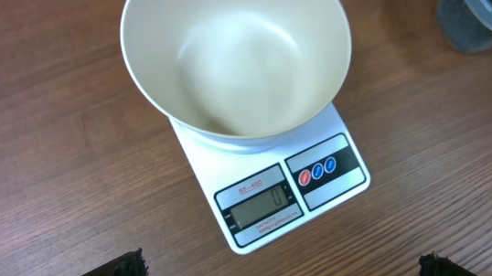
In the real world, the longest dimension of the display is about five centimetres.
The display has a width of two centimetres.
